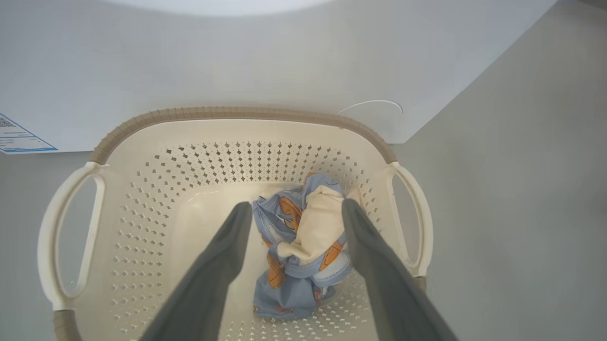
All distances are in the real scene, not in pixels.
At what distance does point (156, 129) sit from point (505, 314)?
502 millimetres

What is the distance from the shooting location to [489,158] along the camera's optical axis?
0.414m

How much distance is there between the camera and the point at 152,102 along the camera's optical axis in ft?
0.799

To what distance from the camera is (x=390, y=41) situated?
204 mm

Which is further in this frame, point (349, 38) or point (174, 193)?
point (174, 193)

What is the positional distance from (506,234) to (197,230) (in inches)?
18.76

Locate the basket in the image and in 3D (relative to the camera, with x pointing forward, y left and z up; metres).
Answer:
(190,166), at (0.285, 0.139, 0.001)

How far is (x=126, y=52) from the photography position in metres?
0.186

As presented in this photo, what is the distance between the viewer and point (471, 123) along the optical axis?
0.443m

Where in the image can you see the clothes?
(304, 246)

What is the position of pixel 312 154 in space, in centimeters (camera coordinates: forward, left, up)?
(31.0, -1.4, 1.7)

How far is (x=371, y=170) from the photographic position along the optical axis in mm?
286

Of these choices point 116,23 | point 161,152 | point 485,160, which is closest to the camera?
point 116,23

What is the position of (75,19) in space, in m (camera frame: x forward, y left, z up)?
(0.156, 0.166, 0.109)

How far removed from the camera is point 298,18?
0.179 meters

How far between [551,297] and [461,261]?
0.150 meters

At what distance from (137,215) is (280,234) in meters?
0.169

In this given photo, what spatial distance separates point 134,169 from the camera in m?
0.222
